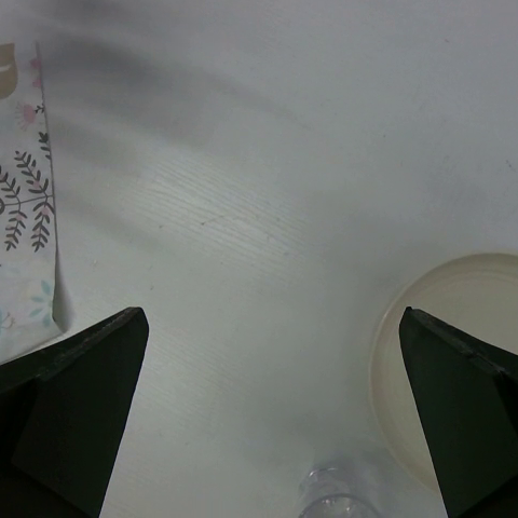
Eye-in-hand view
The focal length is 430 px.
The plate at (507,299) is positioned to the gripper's right.
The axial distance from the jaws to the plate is 122 mm.
